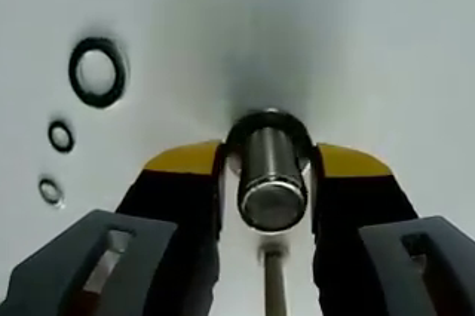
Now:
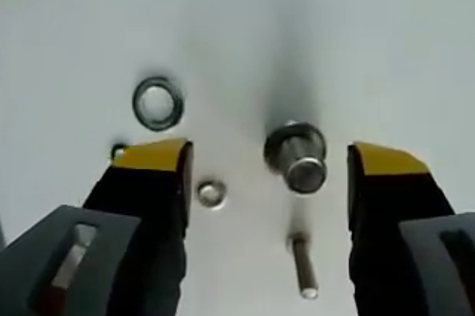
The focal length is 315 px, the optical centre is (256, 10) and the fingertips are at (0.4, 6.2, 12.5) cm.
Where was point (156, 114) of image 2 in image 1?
[96, 86]
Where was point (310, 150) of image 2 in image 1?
[284, 159]
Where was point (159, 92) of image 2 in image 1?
[100, 58]
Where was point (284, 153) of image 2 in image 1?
[252, 150]
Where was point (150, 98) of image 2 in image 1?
[89, 66]
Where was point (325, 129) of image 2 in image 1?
[308, 119]
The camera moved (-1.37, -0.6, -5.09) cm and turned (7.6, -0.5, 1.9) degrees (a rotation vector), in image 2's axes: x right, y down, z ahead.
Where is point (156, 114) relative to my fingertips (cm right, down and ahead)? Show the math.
Same point in image 1: (96, 86)
Lens distortion: too large to triangulate
Estimated depth ≈ 18.9 cm
Right of the camera ≈ -6.5 cm
Down from the camera ≈ 6.8 cm
Offset = (right, down, depth) - fingertips = (-6.5, 6.8, 18.9) - (0.4, 6.2, 12.5) = (-6.9, 0.6, 6.4) cm
Would closing now pinch that exact spot? no
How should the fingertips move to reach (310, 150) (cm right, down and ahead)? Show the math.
Same point in image 1: (284, 159)
Lens distortion: large, but it mostly cancels out here
With the camera's turn undone = (284, 159) rotated by (-7.6, 0.5, -1.9) degrees = (295, 213)
Disparity in y = 213 - 150 = 63 px
Pixels from centre = 213 - 10 = 203 px
Depth = (focal length * move down - pixels from centre * move ahead) / disparity = (315 * (-0.6) - 203 * (-5.09)) / 63 = (-189 - (-1033.27)) / 63 = 844.27 / 63 = 13.4 cm
Right of the camera ≈ 2.5 cm
Down from the camera ≈ 6.4 cm
Offset = (right, down, depth) - fingertips = (2.5, 6.4, 13.4) - (0.4, 6.2, 12.5) = (2.1, 0.2, 0.9) cm
Would closing now pinch that exact spot? maybe
